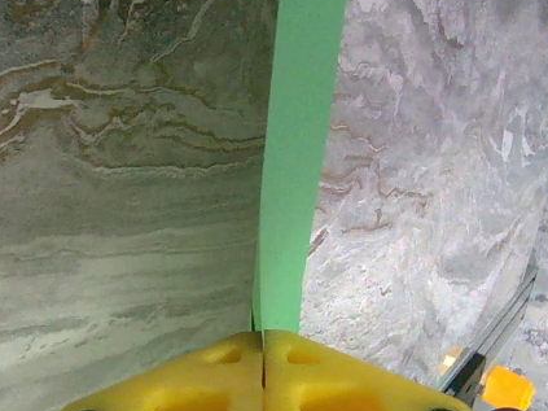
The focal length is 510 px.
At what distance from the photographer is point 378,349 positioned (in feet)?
0.921

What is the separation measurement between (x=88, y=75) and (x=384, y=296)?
0.201 meters

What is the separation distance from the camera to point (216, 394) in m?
0.072

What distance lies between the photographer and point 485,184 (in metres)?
0.347

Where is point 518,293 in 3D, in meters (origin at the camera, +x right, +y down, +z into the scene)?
(0.283, 0.101, 0.606)

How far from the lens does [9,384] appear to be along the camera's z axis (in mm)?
105

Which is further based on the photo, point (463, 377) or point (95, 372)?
point (463, 377)

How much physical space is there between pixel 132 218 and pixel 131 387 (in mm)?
52

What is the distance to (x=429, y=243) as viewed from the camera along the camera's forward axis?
0.292 m

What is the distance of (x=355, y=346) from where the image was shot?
253mm

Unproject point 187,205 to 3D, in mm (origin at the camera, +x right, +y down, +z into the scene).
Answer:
(-22, 0, 129)

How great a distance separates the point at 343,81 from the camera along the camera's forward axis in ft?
0.552

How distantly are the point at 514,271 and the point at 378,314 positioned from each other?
0.344 meters

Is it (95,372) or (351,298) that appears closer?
(95,372)

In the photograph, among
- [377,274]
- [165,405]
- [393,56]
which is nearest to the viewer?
[165,405]

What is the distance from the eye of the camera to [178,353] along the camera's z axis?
146mm

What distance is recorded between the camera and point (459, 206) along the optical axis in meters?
0.316

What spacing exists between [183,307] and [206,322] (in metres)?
0.013

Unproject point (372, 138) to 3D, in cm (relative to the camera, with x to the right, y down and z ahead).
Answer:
(3.8, -2.6, 19.7)

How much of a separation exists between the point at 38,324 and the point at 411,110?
6.63 inches

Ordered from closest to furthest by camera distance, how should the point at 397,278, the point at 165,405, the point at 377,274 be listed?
the point at 165,405, the point at 377,274, the point at 397,278

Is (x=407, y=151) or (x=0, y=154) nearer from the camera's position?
(x=0, y=154)

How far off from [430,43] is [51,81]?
16.8 centimetres
